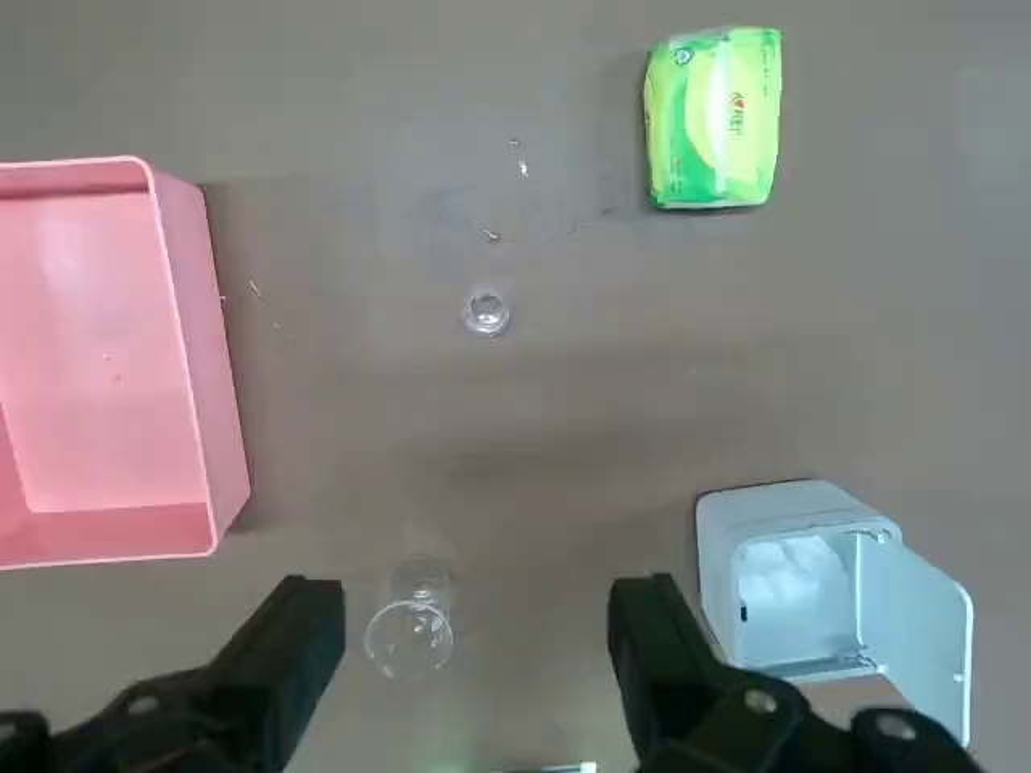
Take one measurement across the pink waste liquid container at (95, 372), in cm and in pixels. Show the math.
Real span ≈ 32.7 cm
Edge pixels: (125, 157), (125, 561)
Span in pixels = 561 - 157 = 404 px
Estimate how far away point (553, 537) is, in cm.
63.9
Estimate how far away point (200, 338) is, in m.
0.519
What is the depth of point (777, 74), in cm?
50.5
